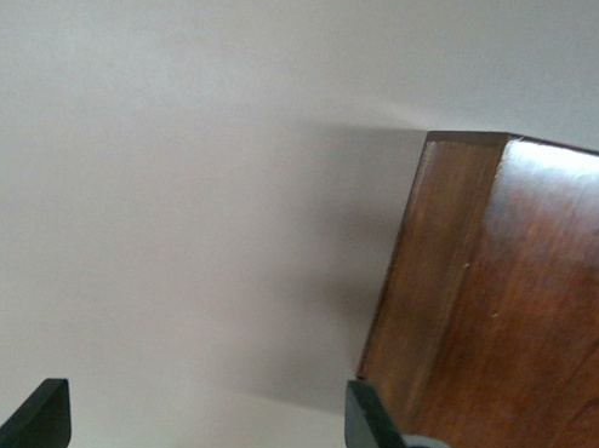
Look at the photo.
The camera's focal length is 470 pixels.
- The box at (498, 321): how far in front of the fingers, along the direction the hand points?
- The box at (498, 321): 23.8 centimeters.
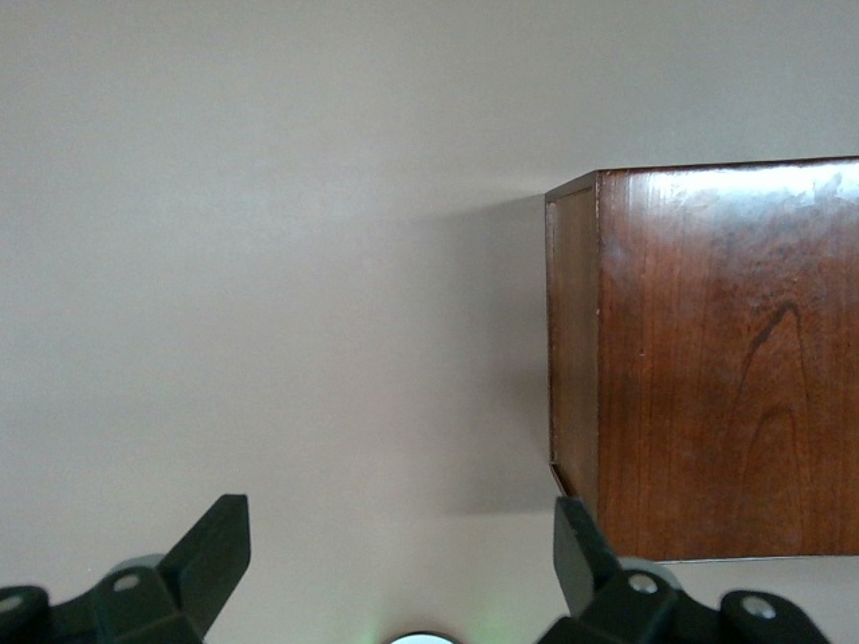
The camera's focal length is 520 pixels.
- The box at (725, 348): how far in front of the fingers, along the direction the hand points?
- The box at (725, 348): 26.8 centimeters.
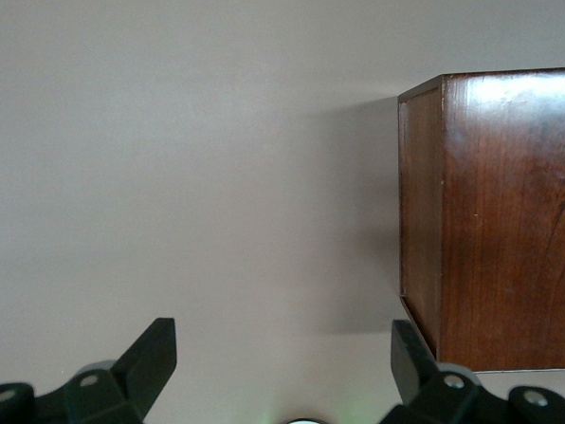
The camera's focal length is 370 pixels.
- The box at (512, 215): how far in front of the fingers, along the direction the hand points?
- The box at (512, 215): 23.9 centimeters.
